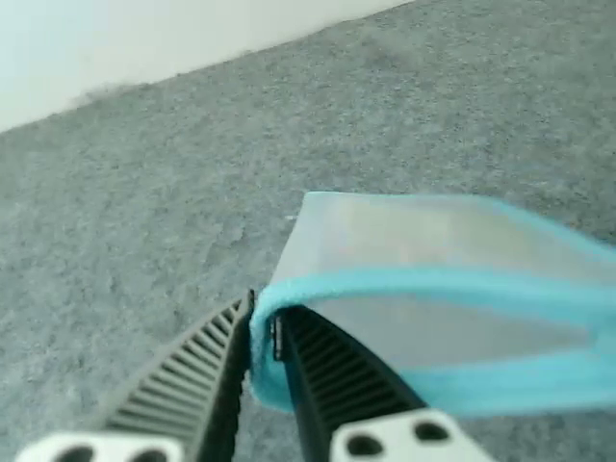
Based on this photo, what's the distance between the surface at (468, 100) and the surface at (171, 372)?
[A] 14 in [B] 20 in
[A]
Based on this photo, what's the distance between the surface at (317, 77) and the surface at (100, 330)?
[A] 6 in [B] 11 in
[B]
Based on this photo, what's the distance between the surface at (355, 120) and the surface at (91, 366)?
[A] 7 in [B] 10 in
[B]
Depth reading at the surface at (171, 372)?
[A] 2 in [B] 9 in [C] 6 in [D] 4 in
[D]
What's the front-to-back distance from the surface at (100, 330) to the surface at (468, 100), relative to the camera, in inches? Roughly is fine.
4 in
